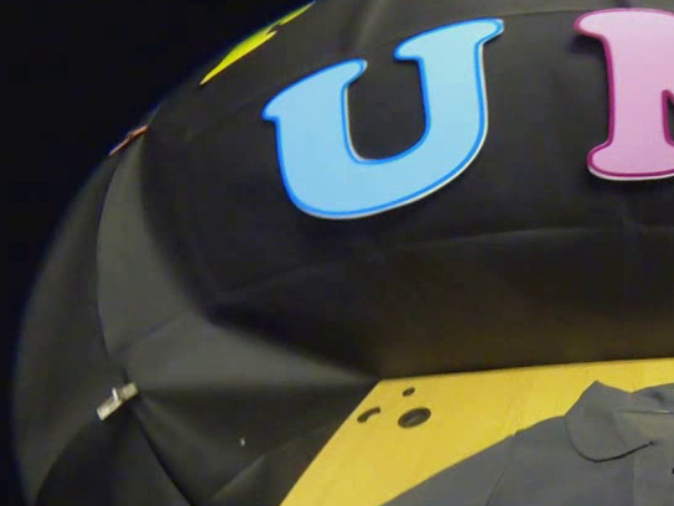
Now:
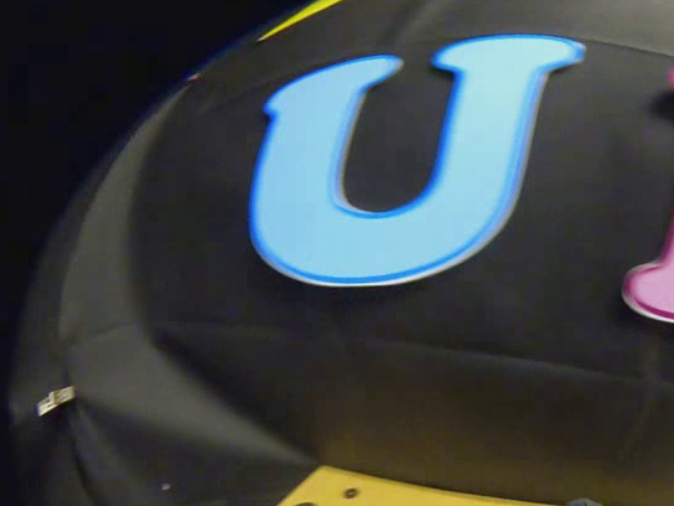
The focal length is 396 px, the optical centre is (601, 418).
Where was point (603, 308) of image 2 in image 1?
[576, 180]
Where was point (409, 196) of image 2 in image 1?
[411, 141]
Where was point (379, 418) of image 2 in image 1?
[423, 313]
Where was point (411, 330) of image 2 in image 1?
[436, 232]
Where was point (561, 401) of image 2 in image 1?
[565, 260]
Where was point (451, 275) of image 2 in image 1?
[458, 183]
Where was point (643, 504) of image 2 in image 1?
[657, 347]
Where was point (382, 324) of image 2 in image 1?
[412, 233]
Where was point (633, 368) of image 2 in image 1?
[613, 223]
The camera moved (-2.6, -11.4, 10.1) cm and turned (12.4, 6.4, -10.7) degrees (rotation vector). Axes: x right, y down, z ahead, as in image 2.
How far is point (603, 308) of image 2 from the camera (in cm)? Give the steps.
Match in image 1: (576, 180)
Lens distortion: too large to triangulate
Depth ≈ 33.6 cm
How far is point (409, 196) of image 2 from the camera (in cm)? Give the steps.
Match in image 1: (411, 141)
Lens distortion: too large to triangulate
Depth ≈ 25.8 cm
